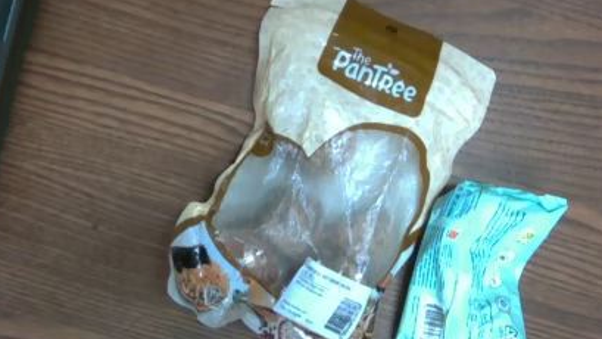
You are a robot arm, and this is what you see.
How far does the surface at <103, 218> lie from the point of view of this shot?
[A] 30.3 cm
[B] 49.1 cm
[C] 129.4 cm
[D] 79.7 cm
[A] 30.3 cm
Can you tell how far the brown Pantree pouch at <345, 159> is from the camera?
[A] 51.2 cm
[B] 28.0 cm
[B] 28.0 cm
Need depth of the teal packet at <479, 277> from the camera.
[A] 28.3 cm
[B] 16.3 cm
[A] 28.3 cm
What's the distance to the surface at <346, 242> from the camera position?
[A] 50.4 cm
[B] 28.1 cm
[B] 28.1 cm
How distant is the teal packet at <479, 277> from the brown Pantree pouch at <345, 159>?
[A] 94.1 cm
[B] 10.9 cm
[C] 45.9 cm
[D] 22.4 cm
[B] 10.9 cm
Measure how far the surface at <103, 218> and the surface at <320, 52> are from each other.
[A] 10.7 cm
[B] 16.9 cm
[B] 16.9 cm
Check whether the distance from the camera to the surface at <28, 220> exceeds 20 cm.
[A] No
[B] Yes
[B] Yes
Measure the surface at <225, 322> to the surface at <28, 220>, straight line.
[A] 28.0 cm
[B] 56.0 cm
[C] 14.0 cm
[C] 14.0 cm
